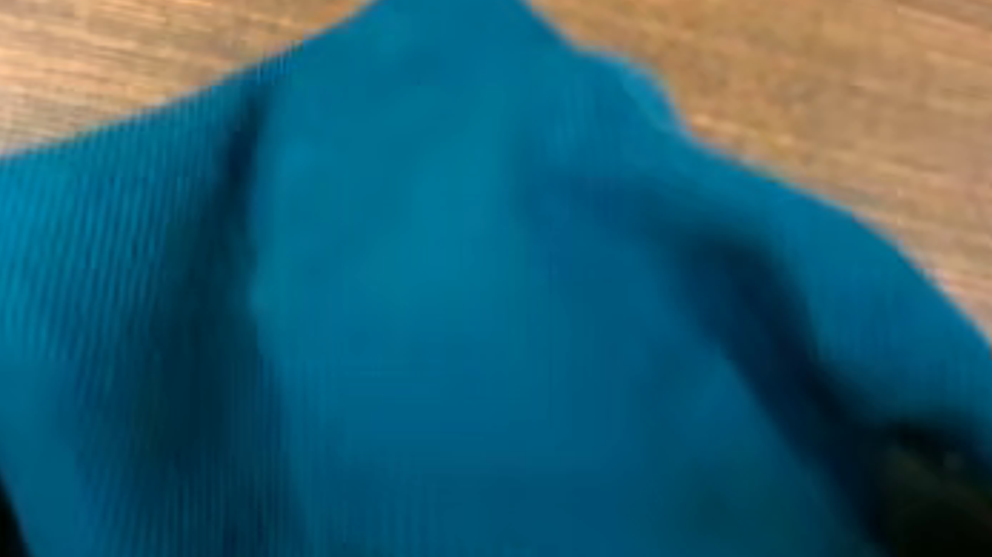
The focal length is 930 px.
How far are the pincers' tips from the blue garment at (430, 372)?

~0.022 m

